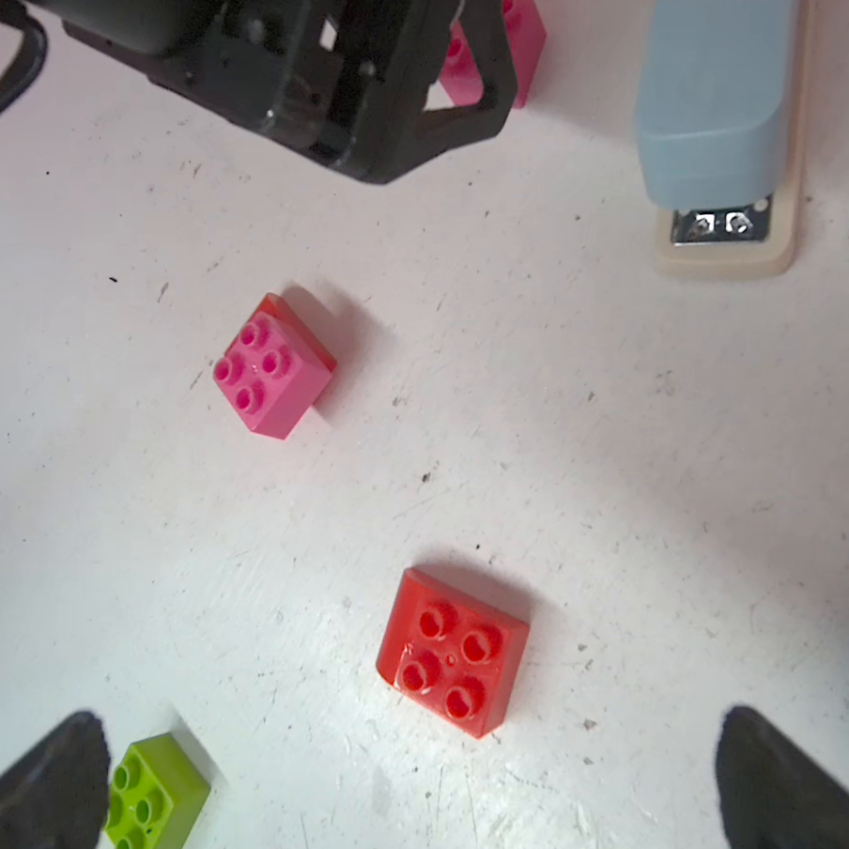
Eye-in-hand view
To tow the green brick at (155, 791) further from the centre of the photo, which side of it should the rope be tied to, left or right? Left.
Were the pink brick at (273, 372) exchanged with an item placed at the very middle of the picture, in which direction, right or left, would the pink brick at (273, 372) be carried? Right.
Is there more horizontal room between the pink brick at (273, 372) and the left edge of the photo than between it and the right edge? No.
If a banner gradually covered the image from the bottom up, which of the green brick at (155, 791) or the pink brick at (273, 372) would be hidden first? The green brick.
